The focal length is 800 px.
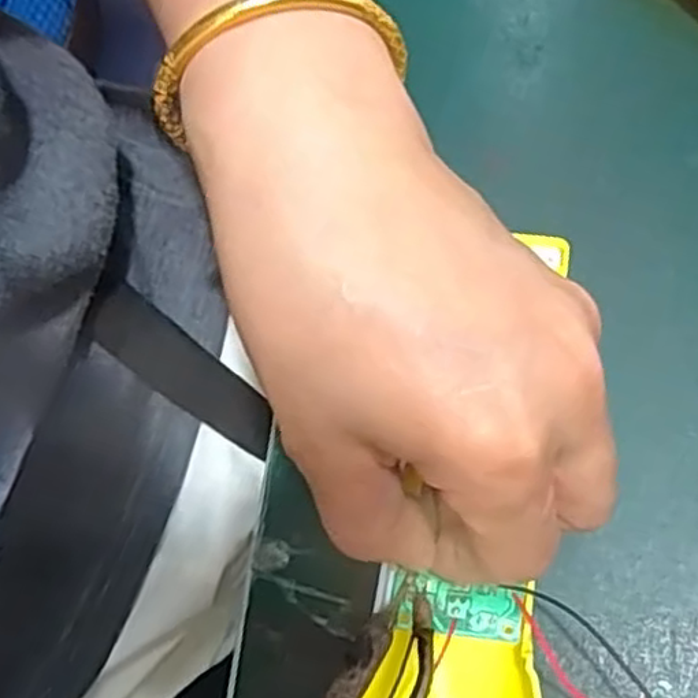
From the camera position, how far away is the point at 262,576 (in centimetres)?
25.8

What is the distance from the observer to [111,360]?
1.034 feet

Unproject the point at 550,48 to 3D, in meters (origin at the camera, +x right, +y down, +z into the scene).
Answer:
(0.080, -0.120, 0.305)

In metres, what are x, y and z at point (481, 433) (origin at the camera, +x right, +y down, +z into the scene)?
(0.026, 0.016, 0.155)

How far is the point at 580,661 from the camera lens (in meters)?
0.231

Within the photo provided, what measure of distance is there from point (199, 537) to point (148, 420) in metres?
0.048

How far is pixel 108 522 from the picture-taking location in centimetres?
31.0

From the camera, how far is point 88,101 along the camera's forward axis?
1.009 ft

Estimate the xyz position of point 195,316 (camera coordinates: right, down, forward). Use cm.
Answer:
(-5.9, -1.4, 34.4)

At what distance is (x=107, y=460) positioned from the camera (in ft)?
1.027

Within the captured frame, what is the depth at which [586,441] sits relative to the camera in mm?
172

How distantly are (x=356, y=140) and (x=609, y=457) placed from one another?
0.092 meters

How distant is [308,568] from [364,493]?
0.074 m

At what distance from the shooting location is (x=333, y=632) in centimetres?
24.8

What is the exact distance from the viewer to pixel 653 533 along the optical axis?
0.239m

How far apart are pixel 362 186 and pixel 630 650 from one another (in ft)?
0.525
